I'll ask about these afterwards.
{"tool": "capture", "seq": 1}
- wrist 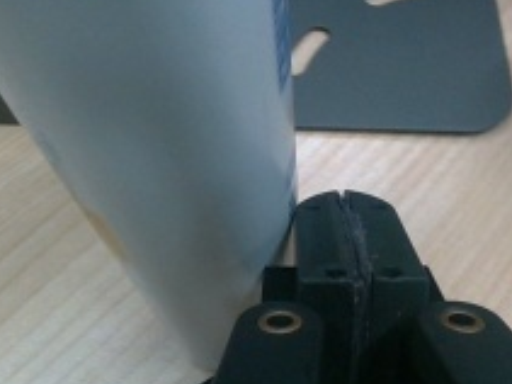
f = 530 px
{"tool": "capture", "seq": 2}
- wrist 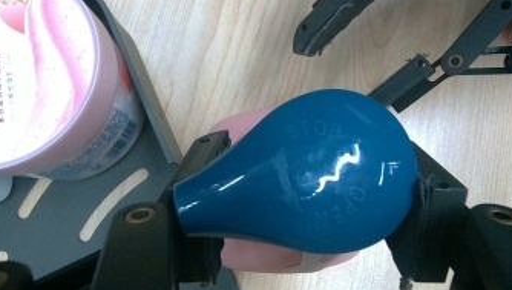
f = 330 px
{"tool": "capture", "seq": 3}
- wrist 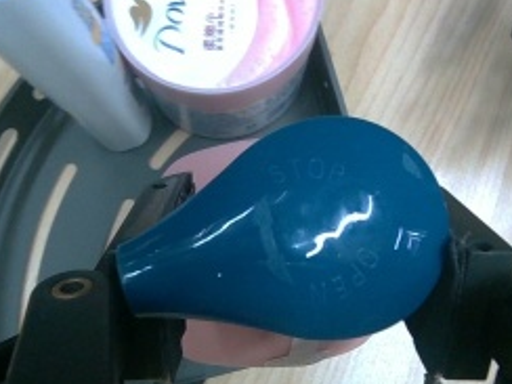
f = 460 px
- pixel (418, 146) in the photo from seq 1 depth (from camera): 0.16 m
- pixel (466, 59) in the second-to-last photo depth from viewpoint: 0.12 m
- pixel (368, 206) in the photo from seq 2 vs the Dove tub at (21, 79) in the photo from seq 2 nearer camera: Pixel (368, 206) in the photo from seq 2
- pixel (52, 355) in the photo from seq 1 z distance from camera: 0.13 m
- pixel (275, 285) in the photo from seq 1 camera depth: 0.08 m
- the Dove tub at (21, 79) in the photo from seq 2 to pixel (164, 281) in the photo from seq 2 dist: 0.14 m
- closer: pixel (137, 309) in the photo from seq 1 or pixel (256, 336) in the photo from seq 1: Pixel (256, 336) in the photo from seq 1
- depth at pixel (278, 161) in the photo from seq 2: 0.07 m
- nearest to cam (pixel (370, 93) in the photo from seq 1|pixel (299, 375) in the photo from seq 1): Pixel (299, 375) in the photo from seq 1
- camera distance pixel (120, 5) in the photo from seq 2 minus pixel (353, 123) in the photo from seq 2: 0.16 m
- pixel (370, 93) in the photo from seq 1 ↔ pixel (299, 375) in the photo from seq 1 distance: 0.12 m
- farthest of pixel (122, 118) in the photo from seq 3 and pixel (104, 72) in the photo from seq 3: Pixel (122, 118) in the photo from seq 3
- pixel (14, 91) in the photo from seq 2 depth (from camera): 0.15 m
